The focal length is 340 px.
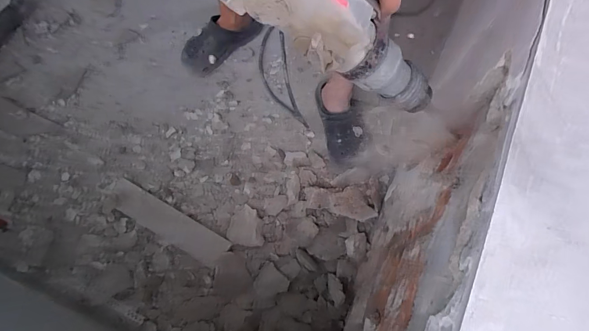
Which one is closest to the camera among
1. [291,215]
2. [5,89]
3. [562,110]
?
[562,110]

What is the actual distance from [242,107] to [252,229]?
344mm

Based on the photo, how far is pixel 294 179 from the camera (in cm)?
84.2

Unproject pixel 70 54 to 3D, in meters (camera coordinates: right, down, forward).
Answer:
(-0.670, -0.334, 1.009)

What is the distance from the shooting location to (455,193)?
41.6 cm

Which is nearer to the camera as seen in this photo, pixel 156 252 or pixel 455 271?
pixel 455 271

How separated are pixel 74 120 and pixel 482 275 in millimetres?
1018

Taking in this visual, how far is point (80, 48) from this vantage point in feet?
3.307

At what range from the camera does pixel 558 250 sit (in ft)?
0.786

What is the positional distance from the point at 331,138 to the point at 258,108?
0.224 meters

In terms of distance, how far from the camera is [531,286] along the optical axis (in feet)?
0.762

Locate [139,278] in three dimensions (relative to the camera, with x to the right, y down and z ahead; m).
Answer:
(-0.345, 0.252, 0.748)

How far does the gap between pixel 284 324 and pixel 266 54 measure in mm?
713

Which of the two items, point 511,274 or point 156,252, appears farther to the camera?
point 156,252

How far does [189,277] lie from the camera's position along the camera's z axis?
0.758 m

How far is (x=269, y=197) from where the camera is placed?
827 millimetres

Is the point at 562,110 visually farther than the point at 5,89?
No

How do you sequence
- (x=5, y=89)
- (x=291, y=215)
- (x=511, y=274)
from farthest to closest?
(x=5, y=89) > (x=291, y=215) > (x=511, y=274)

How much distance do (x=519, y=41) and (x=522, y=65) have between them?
0.135ft

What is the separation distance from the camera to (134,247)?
77.4cm

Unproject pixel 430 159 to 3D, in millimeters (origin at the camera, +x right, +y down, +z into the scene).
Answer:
(226, -10, 559)

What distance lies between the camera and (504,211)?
249 millimetres

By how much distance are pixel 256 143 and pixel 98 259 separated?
45.5cm
